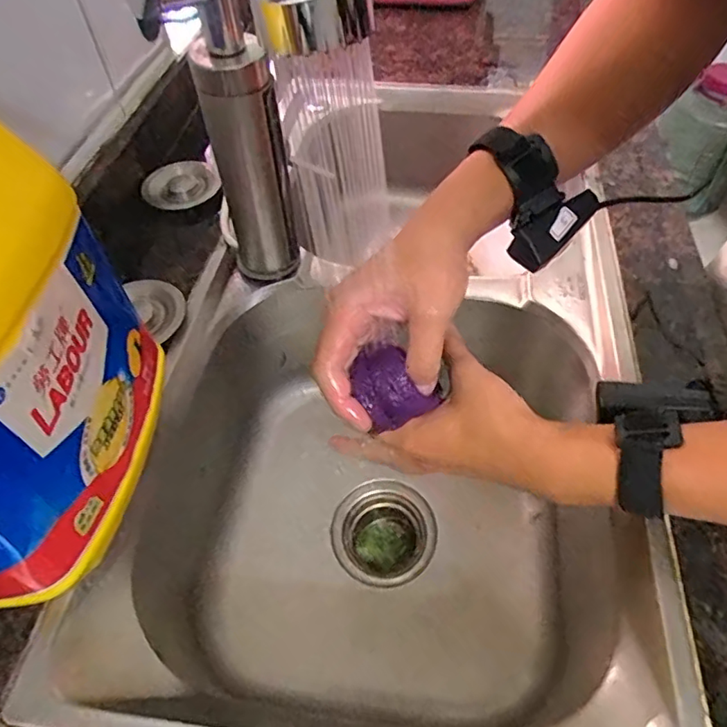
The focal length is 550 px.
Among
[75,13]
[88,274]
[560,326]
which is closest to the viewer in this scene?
[88,274]

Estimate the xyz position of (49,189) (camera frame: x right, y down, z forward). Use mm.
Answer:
(-164, -91, 287)

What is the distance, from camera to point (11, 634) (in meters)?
0.356

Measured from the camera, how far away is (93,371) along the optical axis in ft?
1.046

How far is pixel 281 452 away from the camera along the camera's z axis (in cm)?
63.7

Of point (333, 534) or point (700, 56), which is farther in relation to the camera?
point (333, 534)

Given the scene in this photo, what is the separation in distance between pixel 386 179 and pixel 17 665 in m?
0.740

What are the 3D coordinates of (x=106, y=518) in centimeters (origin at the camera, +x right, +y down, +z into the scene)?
(-15.7, 9.4, 34.9)

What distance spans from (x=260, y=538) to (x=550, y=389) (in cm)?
32.8

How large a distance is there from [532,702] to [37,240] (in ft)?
1.643

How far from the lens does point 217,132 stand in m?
0.425

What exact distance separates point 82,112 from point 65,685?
719 millimetres

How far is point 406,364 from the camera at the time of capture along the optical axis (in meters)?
0.359

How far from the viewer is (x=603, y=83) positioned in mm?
371

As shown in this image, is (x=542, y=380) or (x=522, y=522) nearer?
(x=542, y=380)

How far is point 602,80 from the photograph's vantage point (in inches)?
14.58

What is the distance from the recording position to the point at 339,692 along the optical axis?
0.494 metres

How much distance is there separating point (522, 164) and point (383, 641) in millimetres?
432

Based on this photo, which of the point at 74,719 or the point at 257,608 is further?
the point at 257,608

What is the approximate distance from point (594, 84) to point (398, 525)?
0.487 metres

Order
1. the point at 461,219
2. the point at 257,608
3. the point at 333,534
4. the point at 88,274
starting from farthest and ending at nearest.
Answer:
the point at 333,534
the point at 257,608
the point at 461,219
the point at 88,274

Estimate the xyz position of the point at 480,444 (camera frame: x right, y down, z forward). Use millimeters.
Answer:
(80, 55, 377)

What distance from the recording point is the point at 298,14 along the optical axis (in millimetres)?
213
